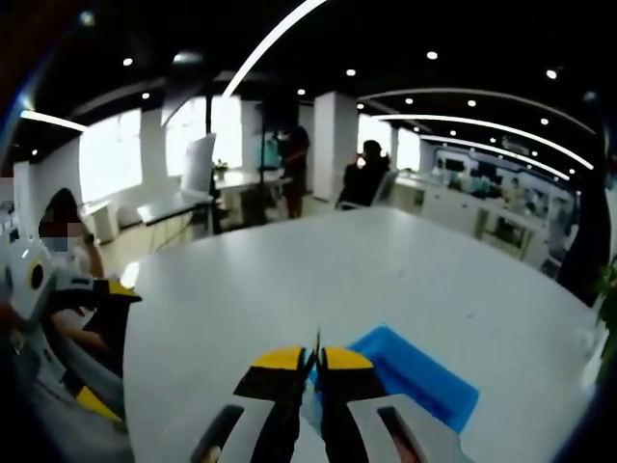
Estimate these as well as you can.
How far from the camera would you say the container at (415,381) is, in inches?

about 7.7 inches

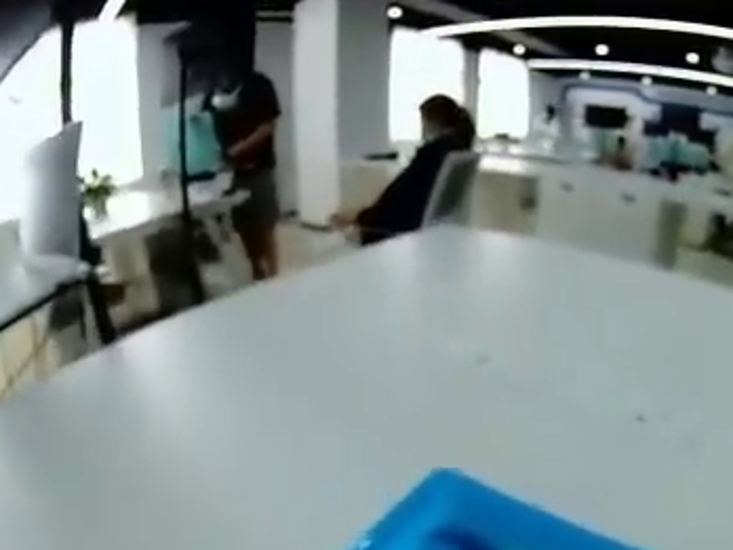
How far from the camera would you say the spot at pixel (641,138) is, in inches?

about 165.0 inches

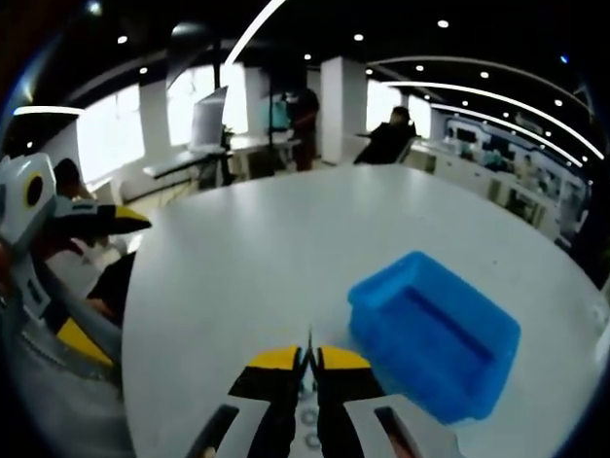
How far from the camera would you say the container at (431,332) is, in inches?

about 7.0 inches

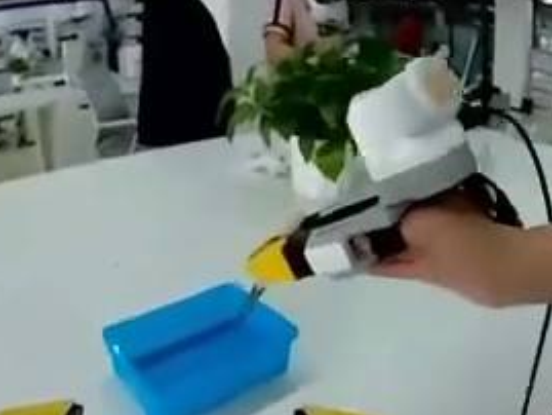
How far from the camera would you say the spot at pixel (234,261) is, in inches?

about 25.8 inches

